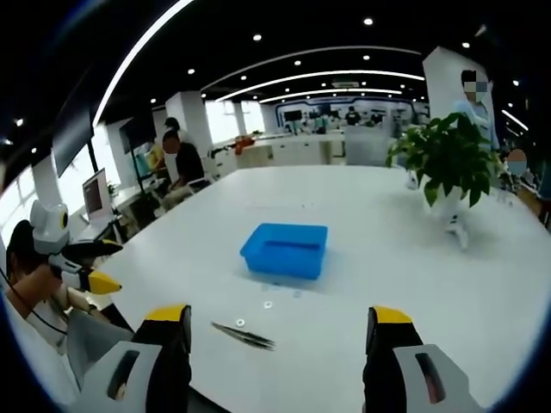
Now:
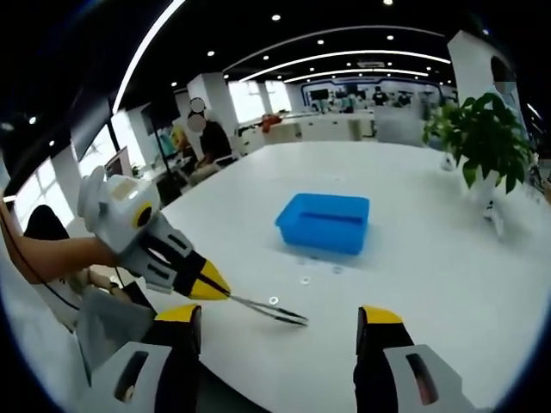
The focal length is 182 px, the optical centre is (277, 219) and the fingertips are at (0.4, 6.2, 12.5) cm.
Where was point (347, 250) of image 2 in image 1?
[306, 276]
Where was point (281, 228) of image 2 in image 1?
[246, 257]
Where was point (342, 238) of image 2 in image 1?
[301, 265]
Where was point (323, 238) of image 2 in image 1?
[283, 266]
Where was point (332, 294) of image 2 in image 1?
[293, 317]
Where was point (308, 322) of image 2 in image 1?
[274, 344]
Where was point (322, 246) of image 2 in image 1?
[283, 273]
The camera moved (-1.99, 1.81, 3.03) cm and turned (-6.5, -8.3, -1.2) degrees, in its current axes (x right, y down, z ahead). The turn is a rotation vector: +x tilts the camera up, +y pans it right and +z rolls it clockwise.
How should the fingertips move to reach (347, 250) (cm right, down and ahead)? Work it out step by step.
Same point in image 1: (306, 276)
Lens distortion: too large to triangulate
Depth ≈ 30.1 cm
Right of the camera ≈ 12.3 cm
Down from the camera ≈ 5.5 cm
Offset = (right, down, depth) - fingertips = (12.3, 5.5, 30.1) - (0.4, 6.2, 12.5) = (11.9, -0.7, 17.6) cm
If I closed now, would that point be between the fingertips? no
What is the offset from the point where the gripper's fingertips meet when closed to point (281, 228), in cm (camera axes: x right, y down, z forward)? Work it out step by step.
Same point in image 1: (246, 257)
Lens distortion: small
Corrected for the turn = (246, 257) rotated by (6.5, 8.3, 1.2) degrees = (272, 235)
Disparity in x = 272 - 281 = -9 px, too small to triangulate
Depth ≈ 34.0 cm
Right of the camera = (x - centre x) * depth / focal length = (281 - 277) * 34.0 / 182 = 0.7 cm
Down from the camera = (y - centre y) * depth / focal length = (228 - 219) * 34.0 / 182 = 1.7 cm
Offset = (right, down, depth) - fingertips = (0.7, 1.7, 34.0) - (0.4, 6.2, 12.5) = (0.3, -4.5, 21.5) cm
If I closed now, would that point be between the fingertips? no
